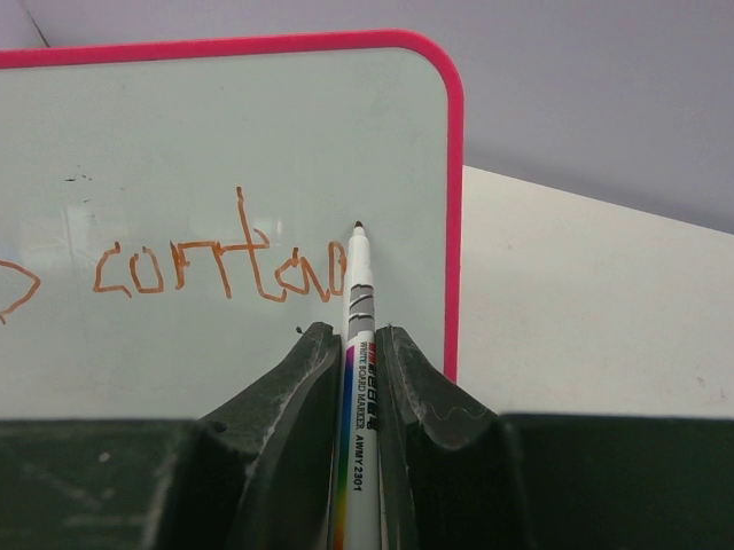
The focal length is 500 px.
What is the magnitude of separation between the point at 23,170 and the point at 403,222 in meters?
0.154

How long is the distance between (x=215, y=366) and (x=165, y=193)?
0.082 metres

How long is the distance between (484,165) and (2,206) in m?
0.439

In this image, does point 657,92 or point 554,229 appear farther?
point 554,229

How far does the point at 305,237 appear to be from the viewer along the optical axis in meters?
0.208

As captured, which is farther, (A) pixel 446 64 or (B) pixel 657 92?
(B) pixel 657 92

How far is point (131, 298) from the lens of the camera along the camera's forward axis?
21.9 cm

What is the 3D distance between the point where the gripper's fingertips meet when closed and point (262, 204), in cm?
8.1

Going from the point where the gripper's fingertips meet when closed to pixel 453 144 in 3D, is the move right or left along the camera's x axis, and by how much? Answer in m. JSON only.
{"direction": "right", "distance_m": 0.037}

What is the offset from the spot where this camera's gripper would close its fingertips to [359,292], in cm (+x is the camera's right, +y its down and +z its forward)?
(0.1, -1.3, 0.3)

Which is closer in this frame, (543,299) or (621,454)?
(621,454)

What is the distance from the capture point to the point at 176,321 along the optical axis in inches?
8.77

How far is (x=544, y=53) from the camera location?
404 millimetres

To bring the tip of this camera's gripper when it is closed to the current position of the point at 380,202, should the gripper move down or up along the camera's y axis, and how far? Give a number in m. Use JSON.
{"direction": "up", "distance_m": 0.047}

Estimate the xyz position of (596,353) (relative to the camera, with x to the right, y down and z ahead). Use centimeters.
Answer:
(18.5, 6.3, 40.0)

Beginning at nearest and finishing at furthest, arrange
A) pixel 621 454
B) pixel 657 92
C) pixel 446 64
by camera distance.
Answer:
pixel 621 454
pixel 446 64
pixel 657 92

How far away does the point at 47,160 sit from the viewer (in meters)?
0.196

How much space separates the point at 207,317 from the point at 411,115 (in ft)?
0.405

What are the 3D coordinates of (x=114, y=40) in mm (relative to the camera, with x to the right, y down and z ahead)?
(-307, -285, 598)

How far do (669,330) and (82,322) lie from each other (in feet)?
1.387

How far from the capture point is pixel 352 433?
11.1 centimetres

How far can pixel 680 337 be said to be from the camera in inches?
15.95

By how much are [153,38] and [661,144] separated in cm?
54.4

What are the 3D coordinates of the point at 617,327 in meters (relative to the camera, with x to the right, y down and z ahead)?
(0.209, 0.043, 0.413)

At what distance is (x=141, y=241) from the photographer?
0.209 metres

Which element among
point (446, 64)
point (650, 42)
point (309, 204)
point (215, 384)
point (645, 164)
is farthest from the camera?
point (645, 164)

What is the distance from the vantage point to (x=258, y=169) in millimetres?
197
